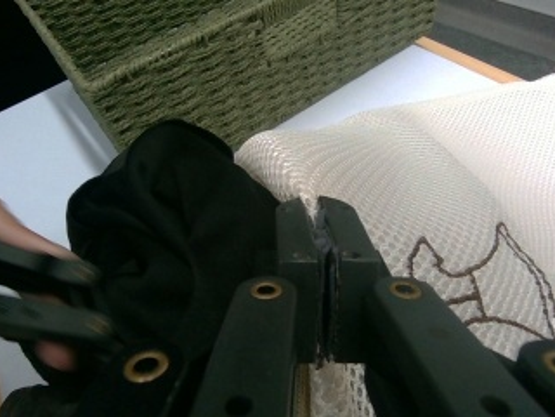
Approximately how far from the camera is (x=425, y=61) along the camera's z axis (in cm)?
41.1

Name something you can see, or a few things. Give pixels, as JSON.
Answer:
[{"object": "mesh bag", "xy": [467, 174]}]

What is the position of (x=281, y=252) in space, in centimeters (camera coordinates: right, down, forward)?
(0.1, 1.0, 8.3)

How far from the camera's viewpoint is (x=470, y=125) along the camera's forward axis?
302 millimetres

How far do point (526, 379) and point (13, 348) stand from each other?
1.115 feet

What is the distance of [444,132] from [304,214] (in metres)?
0.239

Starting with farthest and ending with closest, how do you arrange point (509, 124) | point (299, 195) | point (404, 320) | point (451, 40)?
point (451, 40) → point (509, 124) → point (299, 195) → point (404, 320)

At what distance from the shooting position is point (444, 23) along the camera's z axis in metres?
1.636

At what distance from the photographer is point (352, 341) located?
0.080 meters

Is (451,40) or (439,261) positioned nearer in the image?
(439,261)

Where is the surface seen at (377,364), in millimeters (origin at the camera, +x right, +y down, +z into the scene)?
(20, 31, 74)

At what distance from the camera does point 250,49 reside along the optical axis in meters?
0.306

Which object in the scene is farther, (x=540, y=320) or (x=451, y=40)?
(x=451, y=40)

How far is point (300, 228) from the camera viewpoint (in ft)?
0.307

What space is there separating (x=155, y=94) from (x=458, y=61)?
323 millimetres

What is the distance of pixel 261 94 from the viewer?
1.110 feet

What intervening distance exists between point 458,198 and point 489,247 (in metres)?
0.036

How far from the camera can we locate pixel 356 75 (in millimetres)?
402
